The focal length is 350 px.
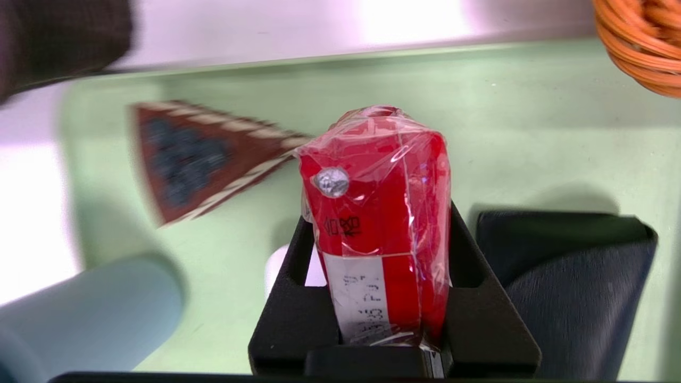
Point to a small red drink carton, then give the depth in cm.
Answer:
[380,228], 6.2 cm

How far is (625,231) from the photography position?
15.0cm

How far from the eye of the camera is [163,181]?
0.184 meters

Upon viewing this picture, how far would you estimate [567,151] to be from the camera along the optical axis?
7.01 inches

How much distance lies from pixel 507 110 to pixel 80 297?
0.248 meters

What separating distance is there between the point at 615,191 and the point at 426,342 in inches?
6.51

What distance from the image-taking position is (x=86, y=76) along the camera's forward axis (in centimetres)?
23.0

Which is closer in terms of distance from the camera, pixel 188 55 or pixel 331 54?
pixel 331 54

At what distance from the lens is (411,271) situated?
0.211 ft

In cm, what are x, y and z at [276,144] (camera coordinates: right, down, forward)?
(-3.3, -2.4, 17.2)

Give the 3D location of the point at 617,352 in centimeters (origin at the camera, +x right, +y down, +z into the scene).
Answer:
(12.3, 7.1, 15.3)

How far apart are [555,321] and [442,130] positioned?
0.358 feet

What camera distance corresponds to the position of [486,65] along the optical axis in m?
0.181

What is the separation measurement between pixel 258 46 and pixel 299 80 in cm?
3.4

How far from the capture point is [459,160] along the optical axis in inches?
7.55

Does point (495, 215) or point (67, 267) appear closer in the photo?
point (495, 215)

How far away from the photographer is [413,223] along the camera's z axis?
0.062 metres

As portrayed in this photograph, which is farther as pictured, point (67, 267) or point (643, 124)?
point (67, 267)
